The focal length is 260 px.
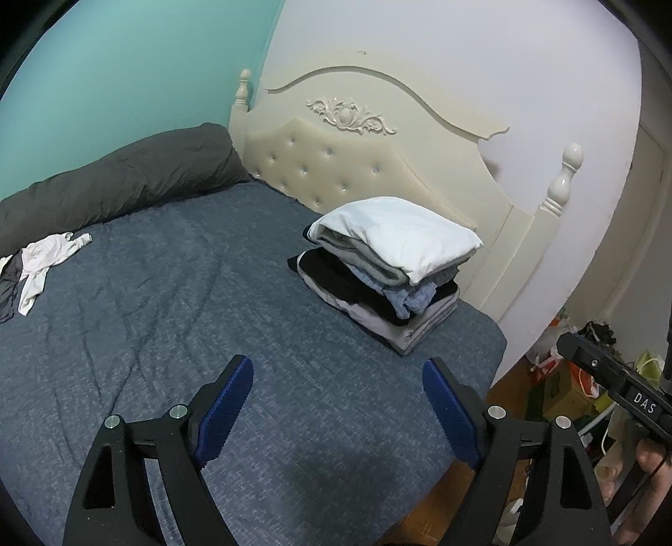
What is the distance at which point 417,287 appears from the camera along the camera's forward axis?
413 mm

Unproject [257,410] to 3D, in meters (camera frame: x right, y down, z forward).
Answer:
(-0.127, 0.205, 0.368)

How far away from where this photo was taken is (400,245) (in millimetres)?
403

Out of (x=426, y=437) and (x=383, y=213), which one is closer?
(x=426, y=437)

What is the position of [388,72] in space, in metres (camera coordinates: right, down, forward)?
(0.158, -0.630, 0.566)

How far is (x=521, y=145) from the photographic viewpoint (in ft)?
1.655

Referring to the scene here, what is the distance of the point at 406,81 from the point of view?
0.551 metres

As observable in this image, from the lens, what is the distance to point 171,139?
751 millimetres

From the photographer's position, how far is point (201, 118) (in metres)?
0.961

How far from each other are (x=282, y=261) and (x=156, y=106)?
98.7 cm

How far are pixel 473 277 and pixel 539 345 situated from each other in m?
1.023

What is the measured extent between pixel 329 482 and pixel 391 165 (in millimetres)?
776

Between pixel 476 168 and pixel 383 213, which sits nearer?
pixel 383 213

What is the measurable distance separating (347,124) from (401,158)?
22.8cm

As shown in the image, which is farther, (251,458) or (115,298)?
(115,298)

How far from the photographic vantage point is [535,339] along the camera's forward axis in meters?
0.658

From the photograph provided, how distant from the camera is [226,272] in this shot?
61.7 cm

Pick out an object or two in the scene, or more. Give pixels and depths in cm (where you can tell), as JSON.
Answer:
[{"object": "dark grey bolster", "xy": [117, 180]}, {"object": "blue bedspread", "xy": [167, 328], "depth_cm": 43.8}, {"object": "cream headboard", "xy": [378, 159], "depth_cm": 71.5}]
